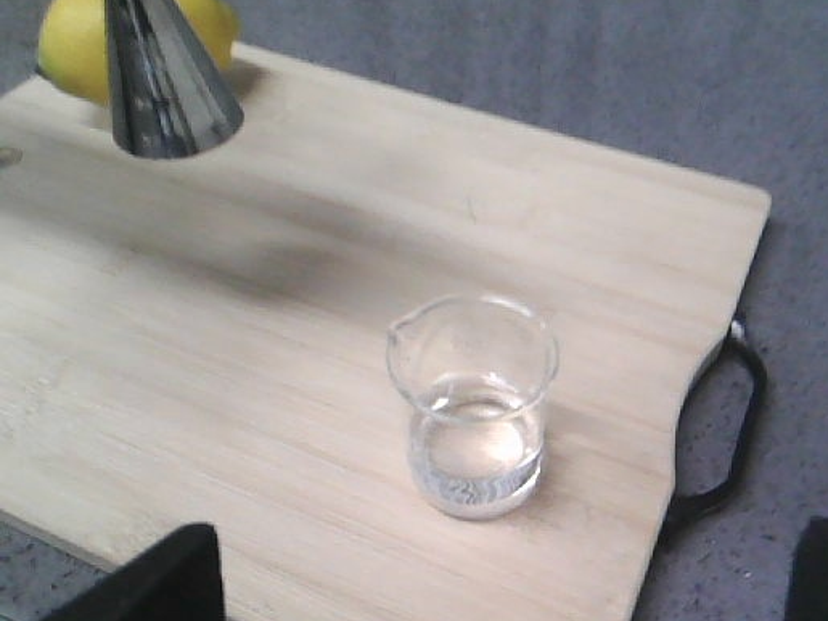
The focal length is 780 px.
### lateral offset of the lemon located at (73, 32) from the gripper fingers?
19.6cm left

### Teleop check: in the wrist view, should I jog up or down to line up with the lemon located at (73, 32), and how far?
8.4cm up

